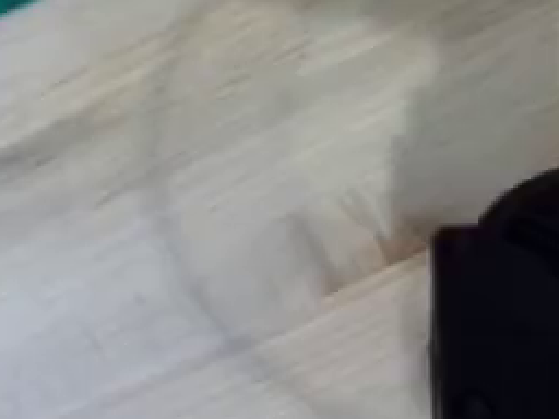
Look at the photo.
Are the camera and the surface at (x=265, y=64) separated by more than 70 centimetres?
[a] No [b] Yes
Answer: [a]
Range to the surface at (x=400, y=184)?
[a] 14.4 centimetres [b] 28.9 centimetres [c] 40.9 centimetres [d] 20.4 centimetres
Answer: [c]
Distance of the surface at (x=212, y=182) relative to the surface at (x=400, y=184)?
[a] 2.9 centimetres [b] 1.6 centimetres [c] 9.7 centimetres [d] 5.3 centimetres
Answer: [c]
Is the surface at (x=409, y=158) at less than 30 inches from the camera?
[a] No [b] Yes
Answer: [b]
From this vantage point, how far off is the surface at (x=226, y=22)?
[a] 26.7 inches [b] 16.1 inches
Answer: [b]
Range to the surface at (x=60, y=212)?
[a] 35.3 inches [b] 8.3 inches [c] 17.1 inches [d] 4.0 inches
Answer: [c]
